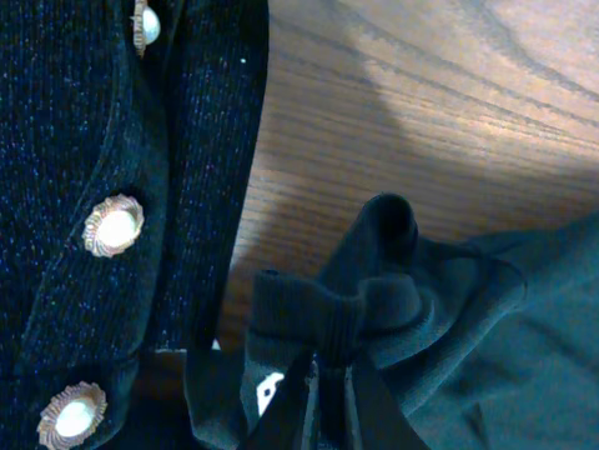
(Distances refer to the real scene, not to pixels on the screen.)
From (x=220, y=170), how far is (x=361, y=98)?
0.08m

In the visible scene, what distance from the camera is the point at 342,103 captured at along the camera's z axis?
21.1 centimetres

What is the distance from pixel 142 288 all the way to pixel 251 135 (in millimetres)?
87

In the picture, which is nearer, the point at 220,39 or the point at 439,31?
the point at 220,39

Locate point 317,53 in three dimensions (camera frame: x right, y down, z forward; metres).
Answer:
(0.009, -0.088, 0.207)

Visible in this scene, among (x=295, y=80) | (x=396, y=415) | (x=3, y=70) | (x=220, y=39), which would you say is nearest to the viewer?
(x=396, y=415)

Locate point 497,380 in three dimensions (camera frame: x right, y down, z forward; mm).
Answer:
(117, 92, 232)

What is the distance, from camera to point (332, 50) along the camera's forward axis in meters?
0.21

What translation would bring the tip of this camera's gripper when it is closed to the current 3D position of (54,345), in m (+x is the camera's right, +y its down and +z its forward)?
(-0.091, 0.009, 0.052)

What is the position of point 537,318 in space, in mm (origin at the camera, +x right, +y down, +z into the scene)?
(143, 56, 235)

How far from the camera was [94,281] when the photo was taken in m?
0.15

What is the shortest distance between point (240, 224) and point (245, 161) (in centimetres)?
3.3

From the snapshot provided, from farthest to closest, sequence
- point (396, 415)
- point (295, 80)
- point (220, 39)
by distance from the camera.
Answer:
point (295, 80) → point (220, 39) → point (396, 415)

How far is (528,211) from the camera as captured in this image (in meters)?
0.23

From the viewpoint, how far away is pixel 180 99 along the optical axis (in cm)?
19.0

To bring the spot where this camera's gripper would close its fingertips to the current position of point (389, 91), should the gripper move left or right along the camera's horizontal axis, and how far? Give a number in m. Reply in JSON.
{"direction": "right", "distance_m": 0.044}

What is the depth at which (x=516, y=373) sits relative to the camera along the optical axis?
235mm

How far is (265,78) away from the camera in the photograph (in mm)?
202

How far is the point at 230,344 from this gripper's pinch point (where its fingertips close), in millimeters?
136

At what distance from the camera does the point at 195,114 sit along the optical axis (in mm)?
193

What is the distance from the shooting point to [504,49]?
0.22m

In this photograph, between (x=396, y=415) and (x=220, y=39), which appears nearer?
(x=396, y=415)

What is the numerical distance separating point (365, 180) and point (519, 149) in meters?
0.09

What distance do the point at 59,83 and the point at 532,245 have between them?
238mm

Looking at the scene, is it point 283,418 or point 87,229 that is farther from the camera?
point 87,229

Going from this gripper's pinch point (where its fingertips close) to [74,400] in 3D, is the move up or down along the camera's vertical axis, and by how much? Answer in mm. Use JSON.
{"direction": "down", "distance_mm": 29}

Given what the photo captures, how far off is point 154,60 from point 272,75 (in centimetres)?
6.2
